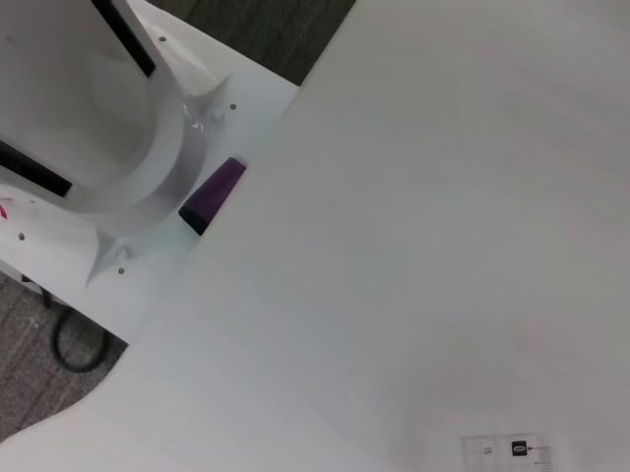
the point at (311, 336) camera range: 230mm
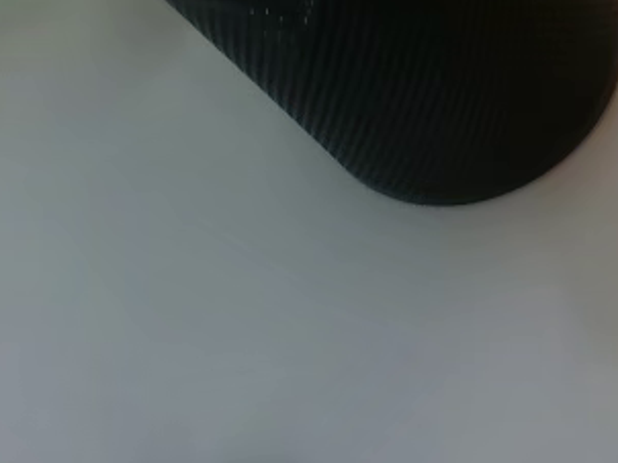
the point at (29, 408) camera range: 310mm
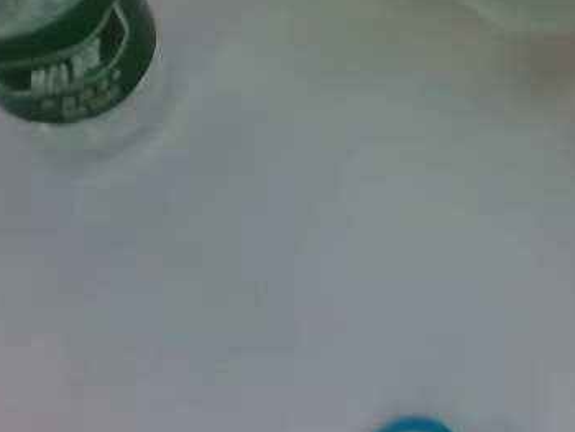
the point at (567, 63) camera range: 341mm
